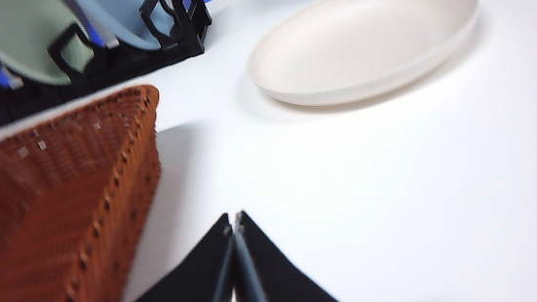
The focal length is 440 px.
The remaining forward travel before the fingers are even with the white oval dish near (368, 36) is 12.6 inches.
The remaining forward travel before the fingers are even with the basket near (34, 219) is 9.3 inches.
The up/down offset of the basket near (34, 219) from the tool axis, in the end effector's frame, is 5.4 inches down.
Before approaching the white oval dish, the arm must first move 5.0 inches to the right and 0.5 inches up.
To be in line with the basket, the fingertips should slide 7.1 inches to the left.
